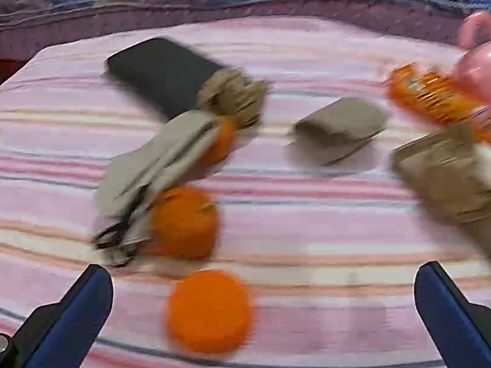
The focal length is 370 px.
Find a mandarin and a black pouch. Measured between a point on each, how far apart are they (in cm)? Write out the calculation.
Mandarin: pixel (182, 221), depth: about 18.1 cm
Black pouch: pixel (160, 71), depth: about 33.1 cm
Difference across the image: about 12.8 cm
Depth difference = 33.1 - 18.1 = 15.0 cm
Distance = sqrt(difference across the image^2 + depth difference^2) = sqrt(12.8^2 + 15.0^2) = 19.7 cm
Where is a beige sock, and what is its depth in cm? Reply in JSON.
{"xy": [160, 161], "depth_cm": 19.3}
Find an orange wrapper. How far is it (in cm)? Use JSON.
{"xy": [436, 101], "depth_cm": 28.5}
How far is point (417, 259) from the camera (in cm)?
18.5
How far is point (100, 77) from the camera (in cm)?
35.6
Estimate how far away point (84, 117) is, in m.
0.299
